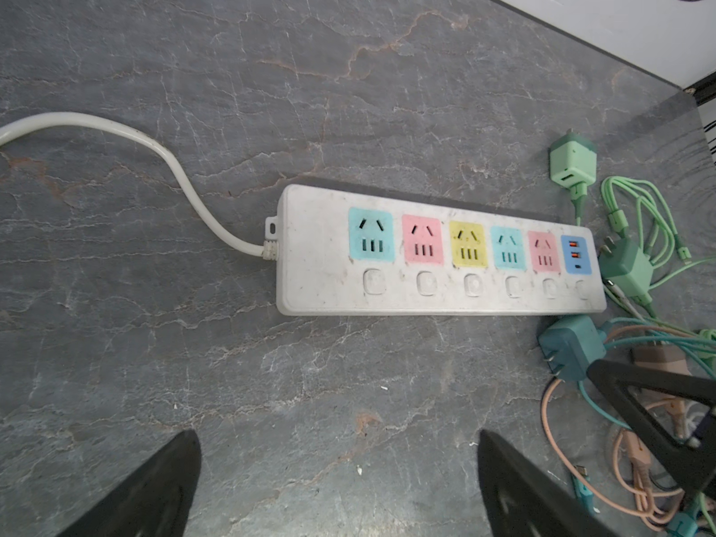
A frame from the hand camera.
Question: What's the minimum gripper opening that fits around the white power strip @ (373, 256)?
Answer: Just about 7.8 cm.

